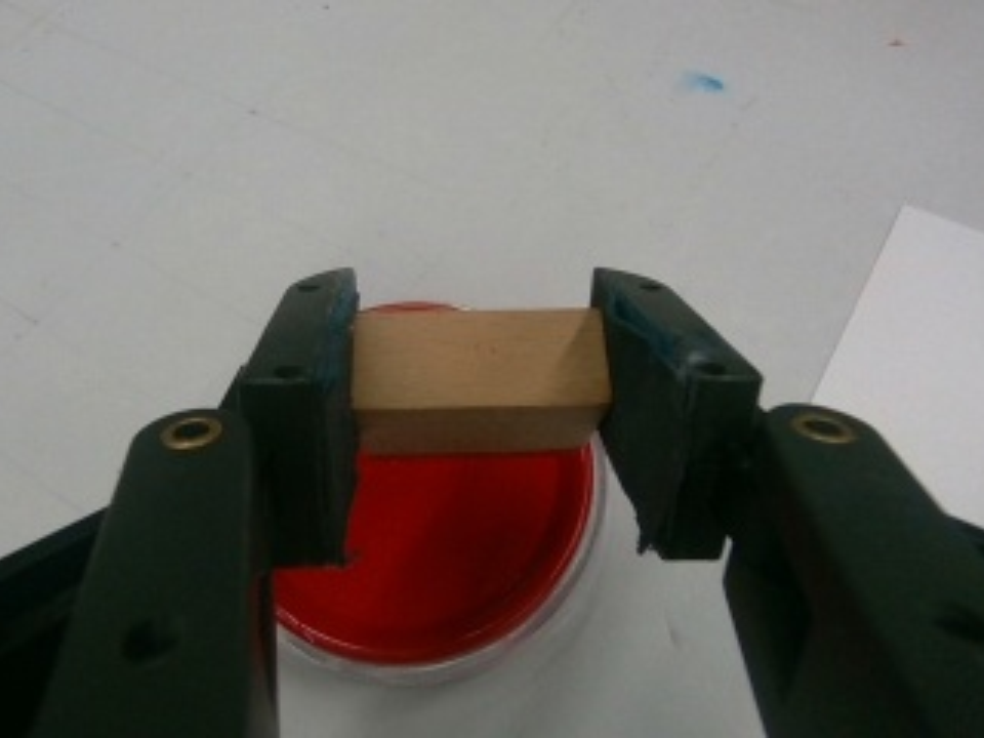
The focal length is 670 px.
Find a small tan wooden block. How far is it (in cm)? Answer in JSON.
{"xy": [478, 379], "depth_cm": 8.4}
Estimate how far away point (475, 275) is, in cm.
17.3
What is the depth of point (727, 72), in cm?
20.1
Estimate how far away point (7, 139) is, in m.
0.212
